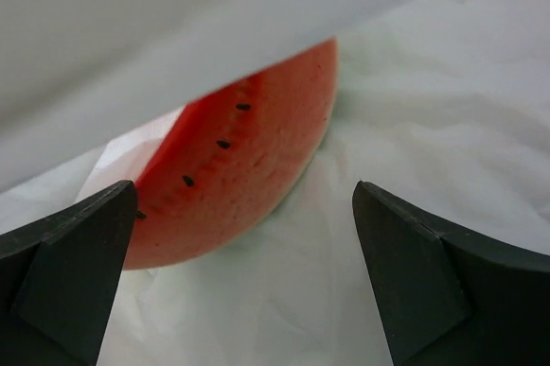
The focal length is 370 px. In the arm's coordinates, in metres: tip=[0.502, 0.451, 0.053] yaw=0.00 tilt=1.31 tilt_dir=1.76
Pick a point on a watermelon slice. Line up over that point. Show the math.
Watermelon slice: pixel (195, 185)
Where the gripper would land: (250, 192)
Error right in the picture: about -0.009 m
Error up in the picture: about -0.001 m
Picture right, in the arm's axes = (cos(yaw), sin(yaw)) = (cos(0.00), sin(0.00)) = (1.000, 0.000)
Picture up, in the arm's axes = (-sin(yaw), cos(yaw)) = (0.000, 1.000)
Move = error right * picture right + error up * picture up = -0.009 * (1.000, 0.000) + (-0.001) * (0.000, 1.000) = (-0.009, -0.001) m
New position = tip + move = (0.502, 0.451) + (-0.009, -0.001) = (0.493, 0.450) m
Length of the move = sqrt((-0.009)^2 + (-0.001)^2) = 0.009 m
Lined up before moving (within 0.02 m)? 0.009 < 0.02, so yes
